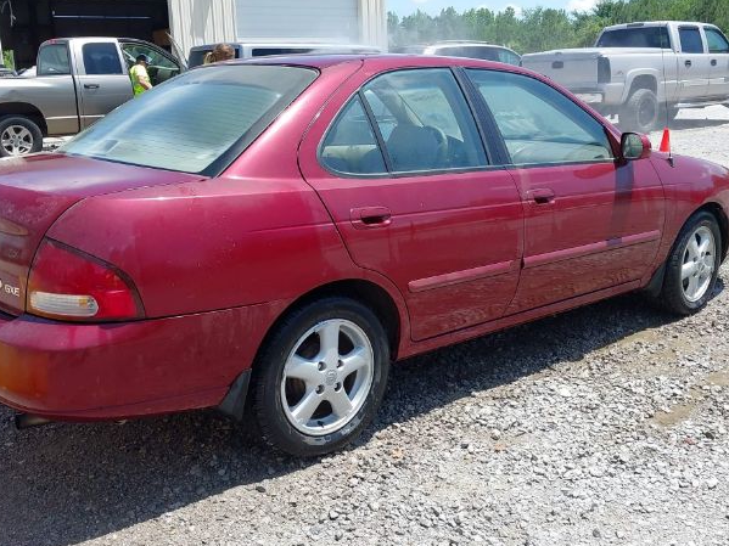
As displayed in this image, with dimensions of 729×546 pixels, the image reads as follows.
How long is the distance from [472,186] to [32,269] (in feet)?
6.37

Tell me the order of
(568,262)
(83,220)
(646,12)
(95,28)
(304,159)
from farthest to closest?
(646,12), (95,28), (568,262), (304,159), (83,220)

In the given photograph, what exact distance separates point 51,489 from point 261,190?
141 cm

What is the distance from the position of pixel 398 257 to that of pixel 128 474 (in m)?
1.40

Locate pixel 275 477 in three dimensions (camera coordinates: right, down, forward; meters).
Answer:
(-0.35, 0.81, 3.29)

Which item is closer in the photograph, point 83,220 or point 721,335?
point 83,220

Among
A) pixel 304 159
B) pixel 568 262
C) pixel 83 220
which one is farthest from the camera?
pixel 568 262

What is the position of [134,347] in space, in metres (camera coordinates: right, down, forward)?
(-0.78, 0.25, 2.77)

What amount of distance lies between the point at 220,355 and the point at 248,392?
0.79 ft

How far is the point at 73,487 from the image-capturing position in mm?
3183

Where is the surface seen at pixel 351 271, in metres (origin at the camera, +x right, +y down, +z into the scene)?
(-0.05, -0.01, 3.29)

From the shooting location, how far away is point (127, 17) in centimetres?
2481

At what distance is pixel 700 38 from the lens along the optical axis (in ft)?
54.9

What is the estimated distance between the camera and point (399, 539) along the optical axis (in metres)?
2.89

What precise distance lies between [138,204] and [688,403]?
2.74 meters

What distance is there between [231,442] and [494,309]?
1.38 m

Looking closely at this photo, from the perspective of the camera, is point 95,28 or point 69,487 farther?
point 95,28

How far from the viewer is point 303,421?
3.31 metres

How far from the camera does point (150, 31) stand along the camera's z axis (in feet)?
78.3

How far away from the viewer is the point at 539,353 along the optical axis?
181 inches

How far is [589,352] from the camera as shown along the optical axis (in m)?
4.63

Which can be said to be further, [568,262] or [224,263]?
[568,262]

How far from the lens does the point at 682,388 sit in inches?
163
